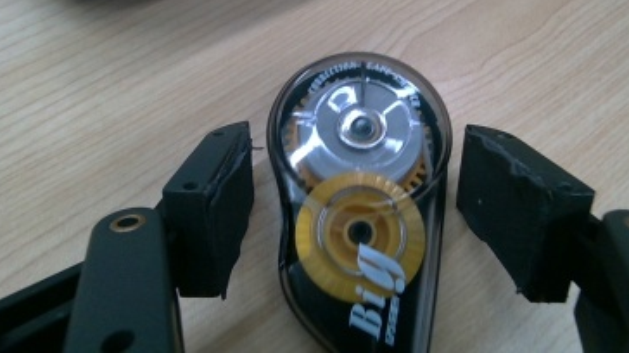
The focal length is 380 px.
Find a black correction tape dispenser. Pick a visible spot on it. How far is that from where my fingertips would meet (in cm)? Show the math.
Where the fingertips would meet: pixel (353, 152), depth: about 11.2 cm
Black correction tape dispenser: pixel (358, 134), depth: about 9.9 cm
Ahead = object depth - fingertip depth = 9.9 - 11.2 = -1.3 cm
Right of the fingertips: about 0.0 cm
Down from the fingertips: about -0.5 cm
Straight-line distance = sqrt(ahead^2 + right^2 + down^2) = sqrt((-1.3)^2 + 0.0^2 + (-0.5)^2) = 1.4 cm
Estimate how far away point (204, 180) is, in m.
0.068
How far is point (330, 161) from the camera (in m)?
0.096
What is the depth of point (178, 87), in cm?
12.2
